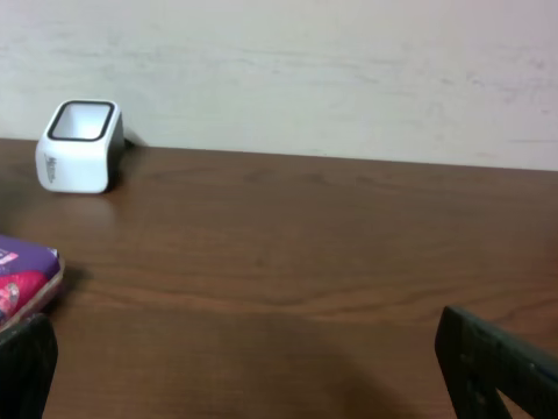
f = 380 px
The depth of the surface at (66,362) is 0.259 m.
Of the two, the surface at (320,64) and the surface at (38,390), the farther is the surface at (320,64).
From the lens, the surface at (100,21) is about 0.493 m away.
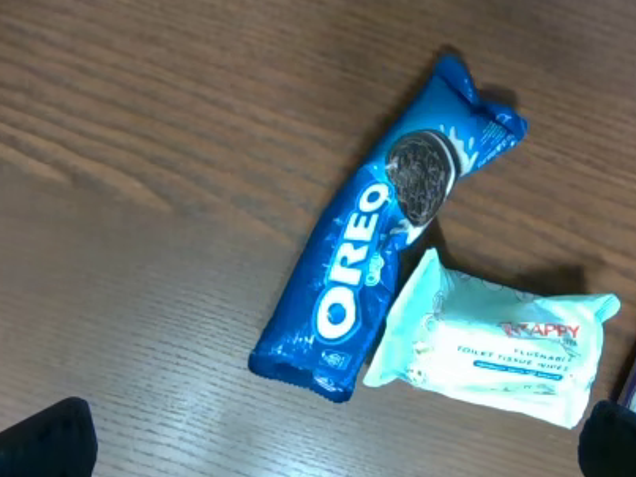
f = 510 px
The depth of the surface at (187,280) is 0.296 m.
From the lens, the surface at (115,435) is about 0.301 m away.
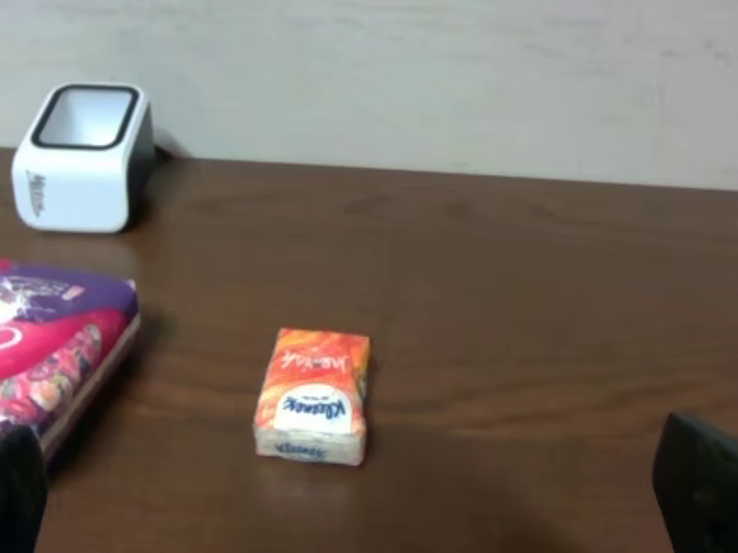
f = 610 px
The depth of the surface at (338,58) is 0.550 m.
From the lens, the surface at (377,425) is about 0.325 m away.
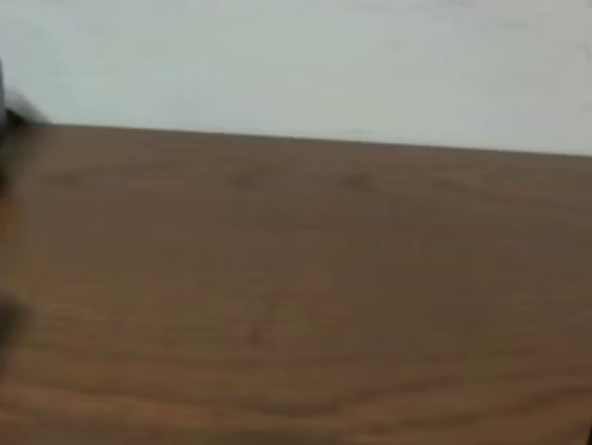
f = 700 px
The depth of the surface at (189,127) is 0.605 m.
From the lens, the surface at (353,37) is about 0.577 m away.
